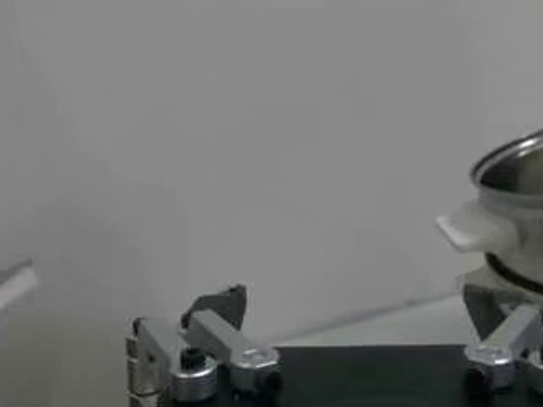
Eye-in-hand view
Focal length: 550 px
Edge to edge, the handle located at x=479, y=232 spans 41 mm.
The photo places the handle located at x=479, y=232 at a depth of 399 mm.
